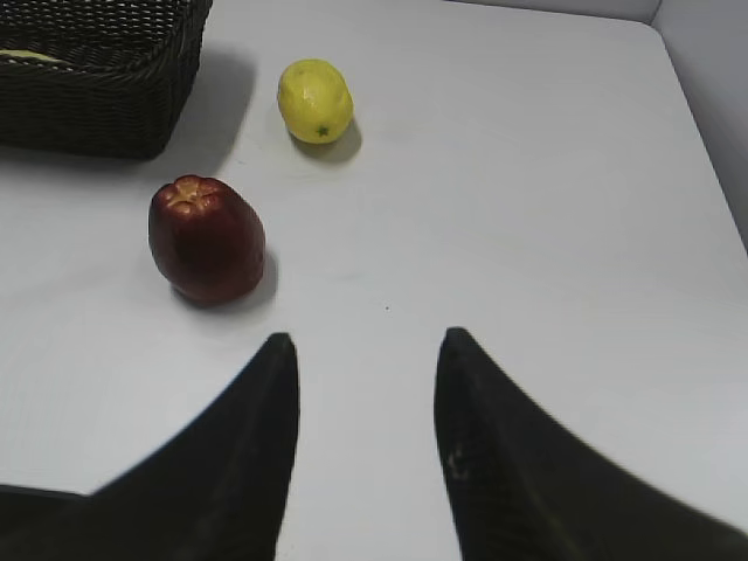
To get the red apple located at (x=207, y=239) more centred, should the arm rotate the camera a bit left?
Yes.
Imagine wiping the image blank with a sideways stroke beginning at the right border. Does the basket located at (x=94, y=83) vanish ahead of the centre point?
No.
